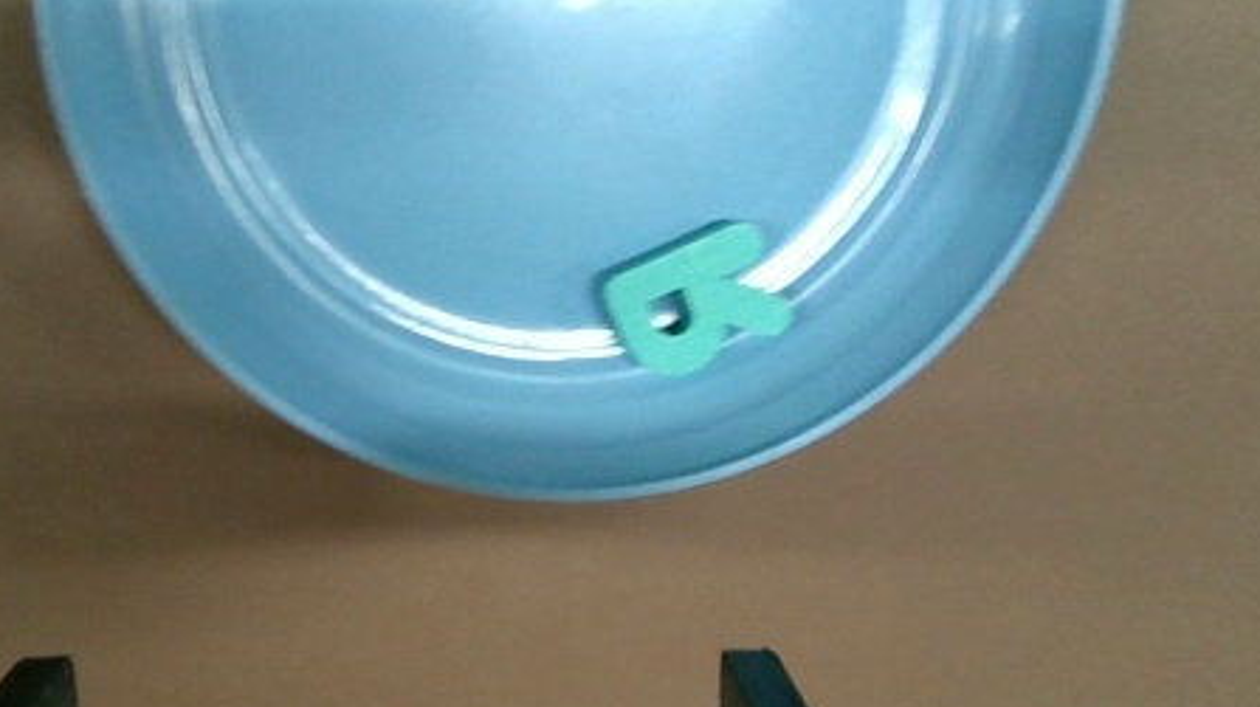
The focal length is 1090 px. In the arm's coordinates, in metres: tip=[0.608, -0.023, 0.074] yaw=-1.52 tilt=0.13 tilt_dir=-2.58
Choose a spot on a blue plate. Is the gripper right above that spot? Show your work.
Blue plate: pixel (576, 1)
Where the gripper would land: (397, 465)
Error right in the image ≈ 0.038 m
Error up in the image ≈ 0.098 m
Image right, in the arm's axes = (cos(yaw), sin(yaw)) = (cos(-1.52), sin(-1.52)) = (0.051, -0.999)
Image up, in the arm's axes = (-sin(yaw), cos(yaw)) = (0.999, 0.051)
Move = error right · image right + error up · image up = 0.038 · (0.051, -0.999) + 0.098 · (0.999, 0.051) = (0.100, -0.033) m
Goal = tip + move = (0.608, -0.023) + (0.100, -0.033) = (0.708, -0.056) m
Distance to move = √(0.100² + (-0.033)²) = 0.105 m
Lined up (within 0.02 m)? 0.105 ≥ 0.02, so no
